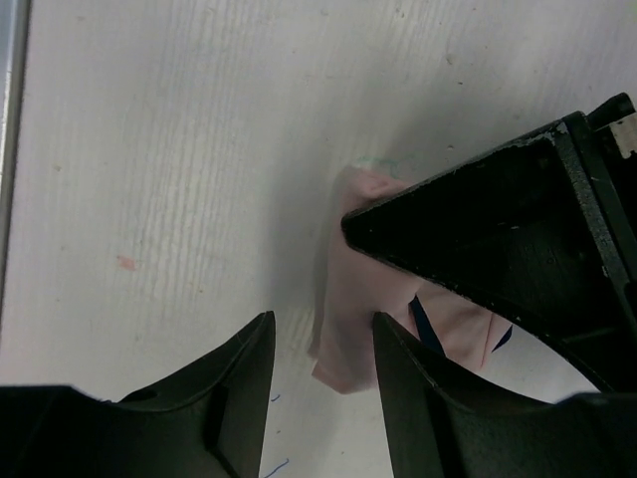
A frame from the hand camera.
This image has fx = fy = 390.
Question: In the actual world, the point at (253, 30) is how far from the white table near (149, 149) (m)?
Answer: Looks like 0.064 metres.

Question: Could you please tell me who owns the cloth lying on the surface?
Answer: I'm sorry, but the photo can't show who owns the cloth.

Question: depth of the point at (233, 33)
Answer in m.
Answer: The point at (233, 33) sits about 0.155 metres away.

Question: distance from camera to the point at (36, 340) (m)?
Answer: 0.176 metres, roughly.

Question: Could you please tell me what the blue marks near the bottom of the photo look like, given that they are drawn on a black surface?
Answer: The blue marks look like short pen strokes, but the surface they are on is actually whitish rather than black.

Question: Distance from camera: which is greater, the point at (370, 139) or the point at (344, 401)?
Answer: The point at (344, 401) is deeper.

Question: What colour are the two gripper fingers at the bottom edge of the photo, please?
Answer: They are black.

